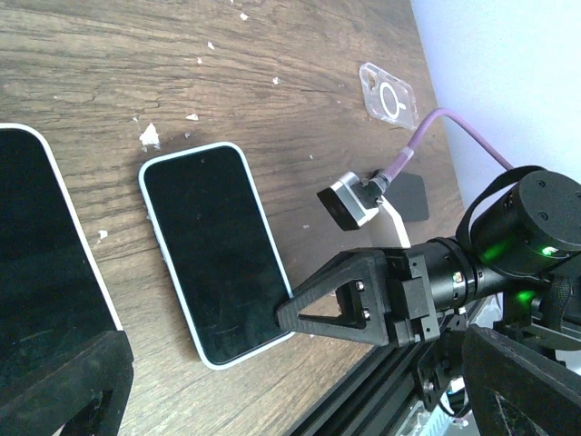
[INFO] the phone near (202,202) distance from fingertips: 17.3cm
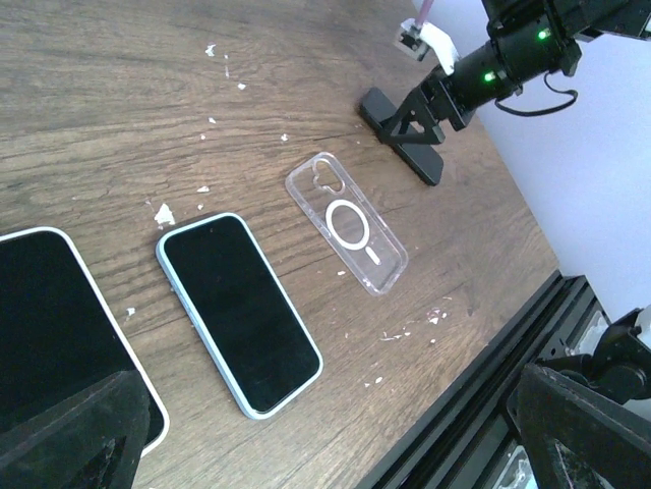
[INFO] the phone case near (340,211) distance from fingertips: 33.1cm
